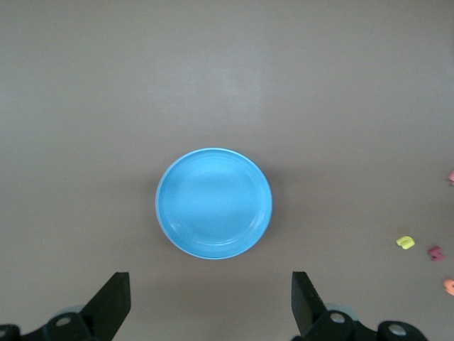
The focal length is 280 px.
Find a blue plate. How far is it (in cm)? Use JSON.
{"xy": [215, 202], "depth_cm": 49.3}
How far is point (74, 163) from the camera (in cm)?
47.8
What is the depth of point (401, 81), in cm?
46.6
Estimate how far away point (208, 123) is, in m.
0.47
